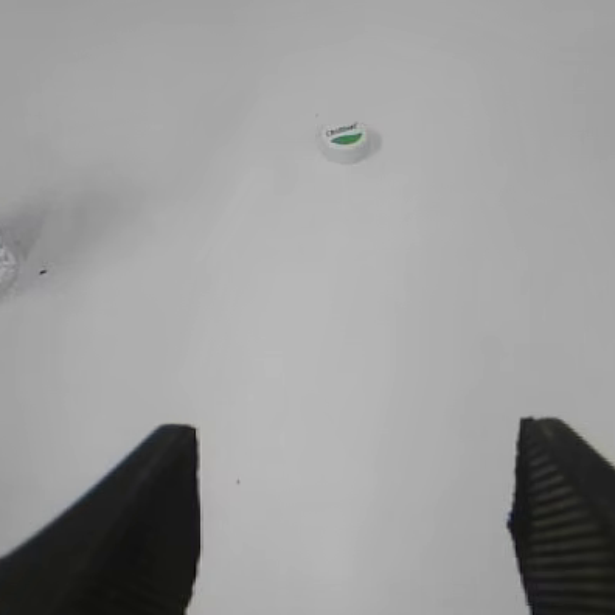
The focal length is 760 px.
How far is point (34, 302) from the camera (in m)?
0.41
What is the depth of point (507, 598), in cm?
32.9
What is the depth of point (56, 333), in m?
0.40
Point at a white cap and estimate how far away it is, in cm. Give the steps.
Location: (342, 143)
Endpoints: (321, 147), (368, 140)
Size in pixels = sqrt((368 - 321)^2 + (147 - 140)^2) = 48 px
Real size: about 3.0 cm
Depth = focal length * real size / size in pixels = 760 * 3.0 / 48 = 47.5 cm
